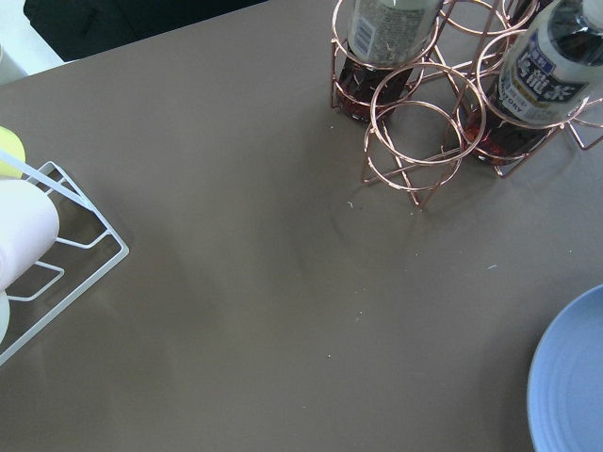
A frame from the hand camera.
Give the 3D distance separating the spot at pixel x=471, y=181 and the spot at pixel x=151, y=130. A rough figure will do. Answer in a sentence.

The real-world distance between the spot at pixel x=471, y=181 and the spot at pixel x=151, y=130 is approximately 335 mm.

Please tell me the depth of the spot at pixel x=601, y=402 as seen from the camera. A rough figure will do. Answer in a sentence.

Looking through the camera, the spot at pixel x=601, y=402 is about 381 mm away.

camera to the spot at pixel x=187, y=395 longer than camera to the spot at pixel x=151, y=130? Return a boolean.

False

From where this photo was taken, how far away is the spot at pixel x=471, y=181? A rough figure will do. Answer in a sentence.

In camera coordinates, the spot at pixel x=471, y=181 has a depth of 437 mm.

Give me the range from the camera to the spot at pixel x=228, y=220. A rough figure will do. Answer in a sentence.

From the viewpoint of this photo, the spot at pixel x=228, y=220 is 437 mm away.

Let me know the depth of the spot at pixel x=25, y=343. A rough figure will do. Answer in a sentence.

The estimated depth of the spot at pixel x=25, y=343 from the camera is 417 mm.

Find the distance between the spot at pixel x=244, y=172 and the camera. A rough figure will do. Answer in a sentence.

The spot at pixel x=244, y=172 appears at a camera distance of 449 mm.

